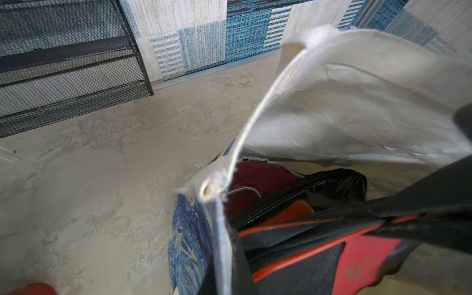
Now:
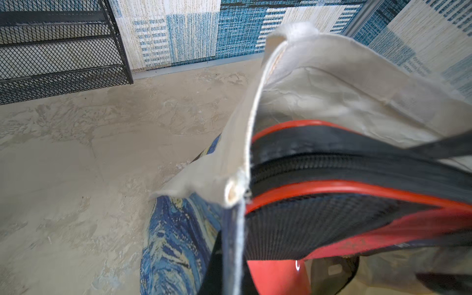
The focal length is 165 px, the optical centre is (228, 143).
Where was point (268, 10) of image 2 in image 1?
[273, 10]
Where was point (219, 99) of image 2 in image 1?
[231, 101]
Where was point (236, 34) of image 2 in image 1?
[243, 37]
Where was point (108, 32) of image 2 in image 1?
[130, 52]
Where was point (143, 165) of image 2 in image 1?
[166, 166]
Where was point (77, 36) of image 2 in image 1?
[105, 59]
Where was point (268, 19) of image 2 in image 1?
[274, 19]
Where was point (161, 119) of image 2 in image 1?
[179, 124]
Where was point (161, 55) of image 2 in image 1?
[176, 66]
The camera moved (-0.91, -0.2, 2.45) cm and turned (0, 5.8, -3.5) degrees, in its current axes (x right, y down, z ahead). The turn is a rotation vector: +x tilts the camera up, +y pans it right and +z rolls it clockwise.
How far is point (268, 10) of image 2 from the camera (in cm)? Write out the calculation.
Match in image 1: (273, 10)
Lens distortion: small, but non-square pixels can throw off triangulation
Depth by eye ≈ 44.4 cm
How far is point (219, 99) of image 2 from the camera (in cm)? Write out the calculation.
Match in image 1: (231, 101)
Lens distortion: small
Without the rotation = (231, 101) rotated by (0, -5.8, 3.5) degrees = (217, 101)
Parallax in x = 217 - 219 = -2 px, too small to triangulate
Depth by eye ≈ 40.5 cm
